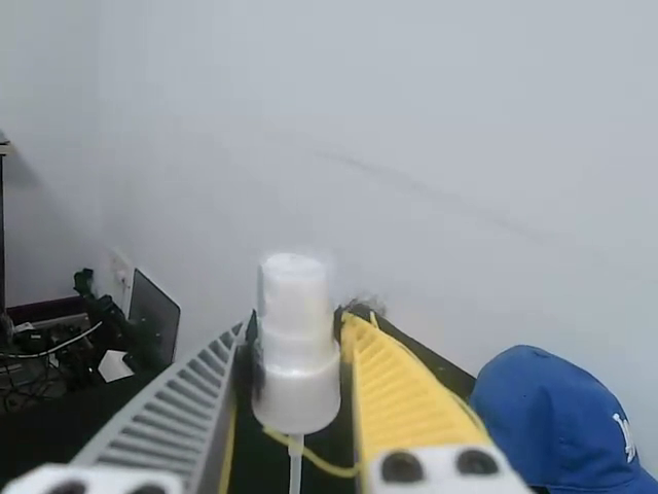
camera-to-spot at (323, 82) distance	853 mm
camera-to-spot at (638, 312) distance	532 mm
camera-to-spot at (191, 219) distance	1247 mm
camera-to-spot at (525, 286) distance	621 mm
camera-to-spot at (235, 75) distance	1044 mm
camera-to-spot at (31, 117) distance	1593 mm
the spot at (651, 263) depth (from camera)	520 mm
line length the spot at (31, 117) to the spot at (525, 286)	1650 mm
